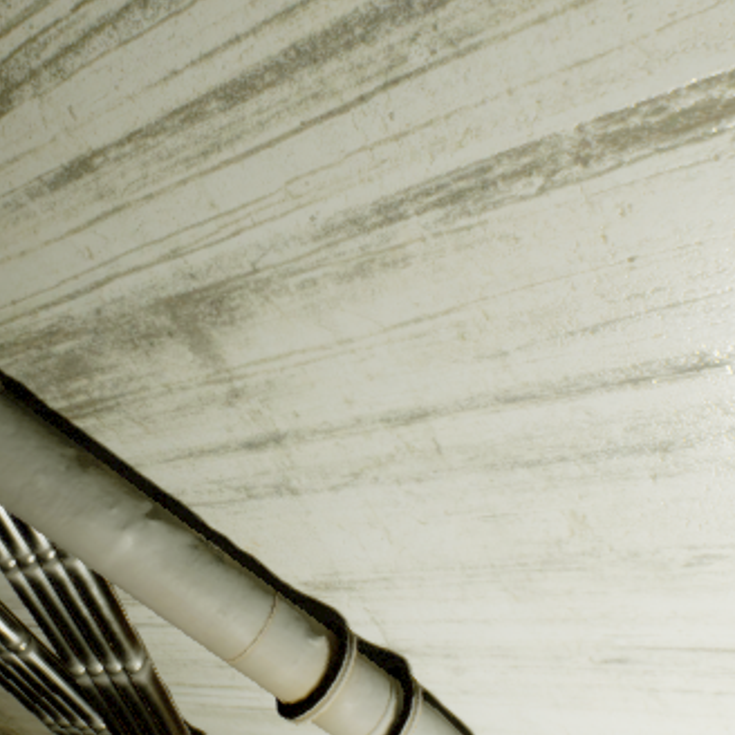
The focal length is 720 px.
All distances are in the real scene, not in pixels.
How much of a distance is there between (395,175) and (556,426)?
615 millimetres

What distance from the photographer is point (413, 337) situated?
4.88ft

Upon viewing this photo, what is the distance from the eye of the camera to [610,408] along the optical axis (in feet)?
4.91

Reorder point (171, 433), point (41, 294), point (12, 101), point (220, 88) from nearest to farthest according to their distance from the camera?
point (220, 88) < point (12, 101) < point (41, 294) < point (171, 433)

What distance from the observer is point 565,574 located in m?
1.81

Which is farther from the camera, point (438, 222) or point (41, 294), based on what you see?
point (41, 294)

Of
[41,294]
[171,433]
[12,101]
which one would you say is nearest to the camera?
[12,101]

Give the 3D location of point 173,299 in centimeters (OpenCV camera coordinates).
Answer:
(-43, -15, 155)

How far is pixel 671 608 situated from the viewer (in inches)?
70.8

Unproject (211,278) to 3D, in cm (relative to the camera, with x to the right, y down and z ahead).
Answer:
(-33, -18, 150)

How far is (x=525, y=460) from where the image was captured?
1619mm

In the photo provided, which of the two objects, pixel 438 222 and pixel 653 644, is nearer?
pixel 438 222

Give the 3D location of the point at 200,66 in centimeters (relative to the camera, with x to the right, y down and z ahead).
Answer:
(-29, -51, 124)

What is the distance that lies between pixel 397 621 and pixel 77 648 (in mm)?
1208

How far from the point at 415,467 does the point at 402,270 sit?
1.68 ft

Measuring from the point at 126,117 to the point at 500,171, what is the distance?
2.21 ft

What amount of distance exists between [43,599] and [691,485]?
1.93 metres

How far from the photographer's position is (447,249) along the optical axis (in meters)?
1.36

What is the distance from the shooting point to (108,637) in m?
2.27

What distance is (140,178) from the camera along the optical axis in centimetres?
139

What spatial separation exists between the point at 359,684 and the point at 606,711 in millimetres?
706

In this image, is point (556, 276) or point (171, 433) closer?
point (556, 276)

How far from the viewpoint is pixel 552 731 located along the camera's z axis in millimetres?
2246
